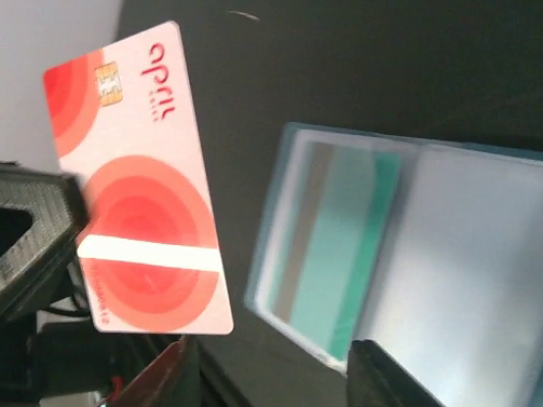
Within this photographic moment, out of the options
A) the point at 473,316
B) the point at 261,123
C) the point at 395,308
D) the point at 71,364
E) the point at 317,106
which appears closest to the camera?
the point at 473,316

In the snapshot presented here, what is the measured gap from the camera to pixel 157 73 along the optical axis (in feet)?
0.371

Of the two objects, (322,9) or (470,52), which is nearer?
(470,52)

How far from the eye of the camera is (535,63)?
0.138m

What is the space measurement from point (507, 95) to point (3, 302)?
0.607 ft

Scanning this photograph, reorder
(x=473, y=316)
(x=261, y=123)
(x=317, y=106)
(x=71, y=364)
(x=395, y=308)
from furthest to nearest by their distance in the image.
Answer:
(x=71, y=364) > (x=261, y=123) > (x=317, y=106) > (x=395, y=308) > (x=473, y=316)

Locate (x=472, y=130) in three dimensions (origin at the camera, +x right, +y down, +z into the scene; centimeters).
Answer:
(7.1, -2.6, 15.1)

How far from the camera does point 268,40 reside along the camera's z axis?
0.856 ft

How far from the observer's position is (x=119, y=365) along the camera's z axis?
0.360 metres

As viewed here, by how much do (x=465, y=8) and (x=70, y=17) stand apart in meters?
0.557

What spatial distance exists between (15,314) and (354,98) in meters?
0.172

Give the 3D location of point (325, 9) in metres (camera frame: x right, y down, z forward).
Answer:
(0.028, -0.101, 0.222)

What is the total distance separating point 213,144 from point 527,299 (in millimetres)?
226

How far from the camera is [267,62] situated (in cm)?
25.9

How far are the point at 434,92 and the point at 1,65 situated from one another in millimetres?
569

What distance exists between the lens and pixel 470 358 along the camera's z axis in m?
0.126

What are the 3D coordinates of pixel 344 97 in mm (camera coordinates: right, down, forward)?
(35, -50, 203)

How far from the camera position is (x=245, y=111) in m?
0.272

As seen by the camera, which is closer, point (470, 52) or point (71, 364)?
point (470, 52)

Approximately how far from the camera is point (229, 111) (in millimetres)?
288

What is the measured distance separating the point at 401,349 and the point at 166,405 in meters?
0.098

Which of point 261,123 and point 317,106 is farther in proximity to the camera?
point 261,123

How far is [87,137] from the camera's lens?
0.413ft
